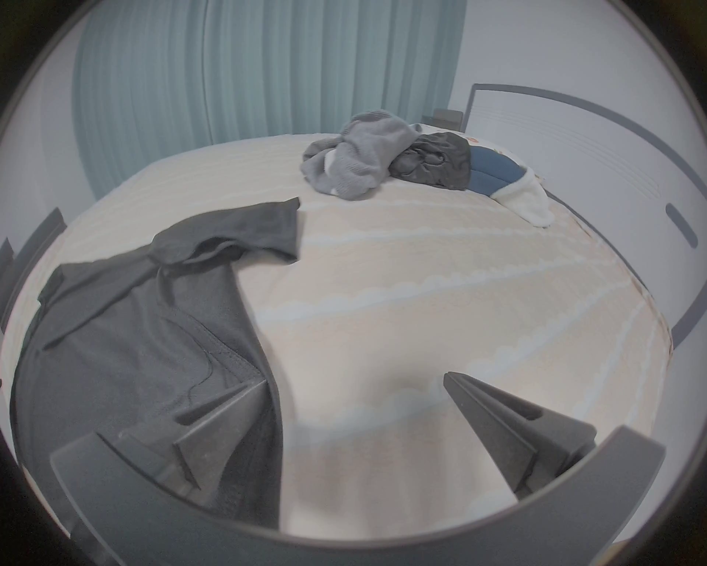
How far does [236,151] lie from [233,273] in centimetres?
69.2

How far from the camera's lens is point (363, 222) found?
0.21m

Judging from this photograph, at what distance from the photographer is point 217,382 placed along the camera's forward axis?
0.09 meters

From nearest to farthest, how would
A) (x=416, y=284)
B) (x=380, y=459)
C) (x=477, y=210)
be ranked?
(x=380, y=459) → (x=416, y=284) → (x=477, y=210)

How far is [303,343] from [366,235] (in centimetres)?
12.6

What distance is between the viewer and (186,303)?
112mm

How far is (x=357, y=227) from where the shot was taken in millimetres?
201

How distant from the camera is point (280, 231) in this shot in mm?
159

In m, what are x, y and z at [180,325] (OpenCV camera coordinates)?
(-0.118, 0.029, 0.102)

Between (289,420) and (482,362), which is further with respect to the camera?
(482,362)

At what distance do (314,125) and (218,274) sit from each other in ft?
4.68

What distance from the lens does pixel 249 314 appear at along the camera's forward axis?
4.75 inches

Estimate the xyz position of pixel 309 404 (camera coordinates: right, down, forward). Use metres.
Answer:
(-0.022, 0.063, 0.089)

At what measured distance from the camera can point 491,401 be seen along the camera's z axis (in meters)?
0.05

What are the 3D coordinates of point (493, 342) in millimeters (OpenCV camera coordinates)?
(105, 43, 118)

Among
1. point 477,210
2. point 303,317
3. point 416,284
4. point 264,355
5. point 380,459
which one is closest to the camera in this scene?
point 380,459

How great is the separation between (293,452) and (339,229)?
18.7 cm

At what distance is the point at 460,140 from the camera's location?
0.994 feet

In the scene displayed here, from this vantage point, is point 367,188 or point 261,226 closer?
point 261,226

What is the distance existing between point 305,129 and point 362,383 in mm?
1515

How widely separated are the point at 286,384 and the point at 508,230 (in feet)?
1.15

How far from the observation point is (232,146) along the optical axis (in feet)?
2.09

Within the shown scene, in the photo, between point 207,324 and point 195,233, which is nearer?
point 207,324
